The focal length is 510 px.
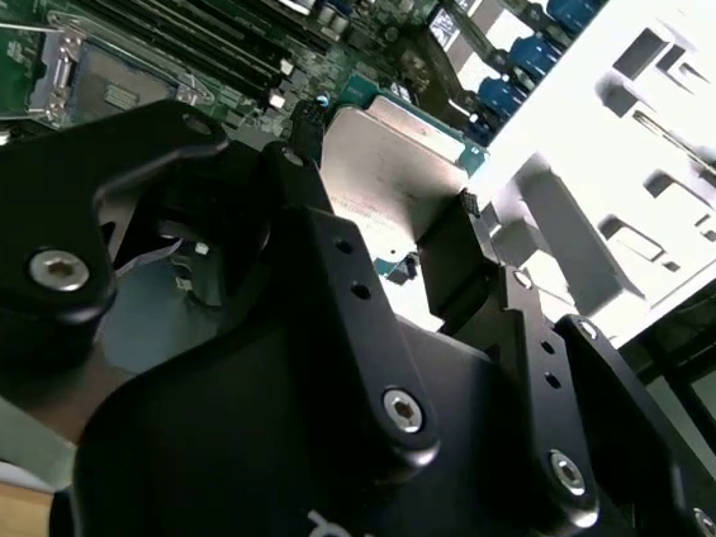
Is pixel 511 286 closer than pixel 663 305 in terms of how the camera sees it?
Yes

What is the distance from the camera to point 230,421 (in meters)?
0.06

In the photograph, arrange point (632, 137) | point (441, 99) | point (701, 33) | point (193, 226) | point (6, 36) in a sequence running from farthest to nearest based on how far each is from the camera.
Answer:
point (632, 137)
point (701, 33)
point (6, 36)
point (441, 99)
point (193, 226)

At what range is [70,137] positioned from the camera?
0.08m

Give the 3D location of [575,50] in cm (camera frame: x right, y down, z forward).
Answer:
(7.2, -7.3, 16.7)

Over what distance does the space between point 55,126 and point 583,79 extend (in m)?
0.32

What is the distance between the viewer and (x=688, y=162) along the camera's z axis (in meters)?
0.38

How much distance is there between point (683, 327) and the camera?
1708mm

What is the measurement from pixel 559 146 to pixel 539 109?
21.2 centimetres

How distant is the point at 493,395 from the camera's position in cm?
9.2

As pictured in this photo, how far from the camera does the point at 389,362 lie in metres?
0.07

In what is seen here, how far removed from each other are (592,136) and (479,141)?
7.47 inches

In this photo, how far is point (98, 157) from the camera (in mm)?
82

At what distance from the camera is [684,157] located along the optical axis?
38.0cm

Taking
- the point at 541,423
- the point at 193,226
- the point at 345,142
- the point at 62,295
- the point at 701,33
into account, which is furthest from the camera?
the point at 701,33

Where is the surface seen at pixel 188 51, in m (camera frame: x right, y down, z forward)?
(-0.103, -0.132, 0.301)

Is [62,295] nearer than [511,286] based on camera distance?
Yes

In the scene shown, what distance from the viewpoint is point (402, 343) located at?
0.08 m

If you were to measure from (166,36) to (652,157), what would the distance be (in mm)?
351

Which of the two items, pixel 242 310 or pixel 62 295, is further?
pixel 242 310

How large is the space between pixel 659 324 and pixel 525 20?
1788mm

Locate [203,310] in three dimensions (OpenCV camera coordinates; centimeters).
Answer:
(-11.1, 3.0, 35.8)
